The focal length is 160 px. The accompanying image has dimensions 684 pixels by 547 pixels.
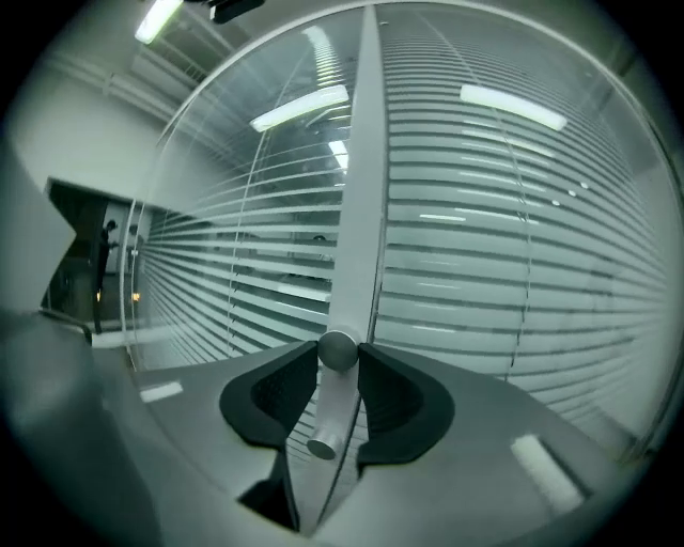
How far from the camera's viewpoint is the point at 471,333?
120 millimetres

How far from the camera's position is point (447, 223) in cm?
13.4

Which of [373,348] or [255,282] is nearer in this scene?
[373,348]

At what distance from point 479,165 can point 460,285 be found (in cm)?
13.4

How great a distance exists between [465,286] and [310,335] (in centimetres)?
16.5

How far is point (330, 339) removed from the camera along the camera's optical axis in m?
0.109

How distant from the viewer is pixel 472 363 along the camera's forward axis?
0.116 m

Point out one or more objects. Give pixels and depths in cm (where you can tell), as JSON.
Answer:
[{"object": "dark doorway", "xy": [80, 267]}, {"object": "small metal knob", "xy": [338, 350], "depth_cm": 10.7}, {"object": "short metal stem", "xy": [322, 444]}]

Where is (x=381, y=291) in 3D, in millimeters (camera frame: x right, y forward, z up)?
(36, 146, -20)

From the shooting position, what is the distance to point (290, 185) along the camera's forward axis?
0.200 metres

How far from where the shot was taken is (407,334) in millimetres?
136

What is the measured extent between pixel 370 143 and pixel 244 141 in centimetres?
27.4

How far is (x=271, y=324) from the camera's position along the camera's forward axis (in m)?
0.190

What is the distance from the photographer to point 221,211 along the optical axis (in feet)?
0.792

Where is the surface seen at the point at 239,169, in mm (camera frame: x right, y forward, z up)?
(-185, 236, 182)

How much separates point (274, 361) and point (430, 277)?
0.137 meters

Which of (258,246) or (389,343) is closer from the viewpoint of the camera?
(389,343)

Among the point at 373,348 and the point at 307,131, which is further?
the point at 307,131
